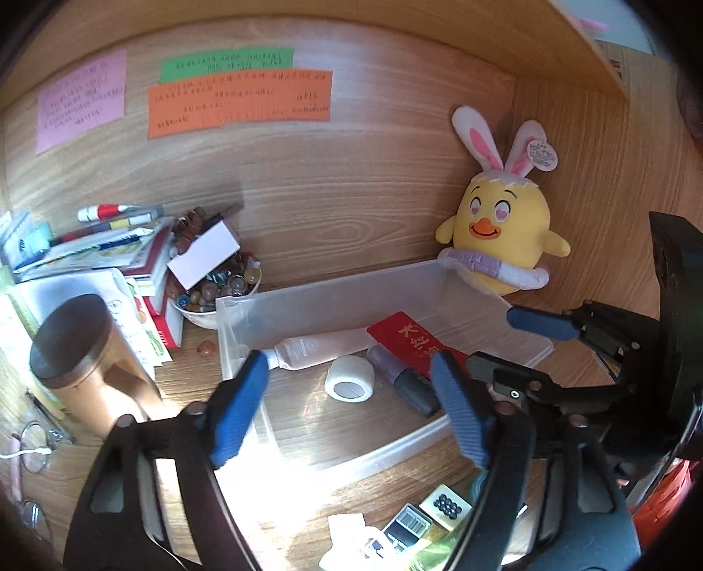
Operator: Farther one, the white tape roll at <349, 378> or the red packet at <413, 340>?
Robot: Farther: the red packet
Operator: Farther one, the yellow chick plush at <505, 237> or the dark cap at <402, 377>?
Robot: Farther: the yellow chick plush
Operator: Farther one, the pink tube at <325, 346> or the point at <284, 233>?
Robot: Farther: the point at <284, 233>
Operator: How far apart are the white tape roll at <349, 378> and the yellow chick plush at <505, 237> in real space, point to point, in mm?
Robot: roughly 258 millimeters
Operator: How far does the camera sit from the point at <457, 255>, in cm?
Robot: The point at <457, 255> sits about 33.9 centimeters away.
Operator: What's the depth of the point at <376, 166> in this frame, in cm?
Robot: Close to 32.9 centimeters.
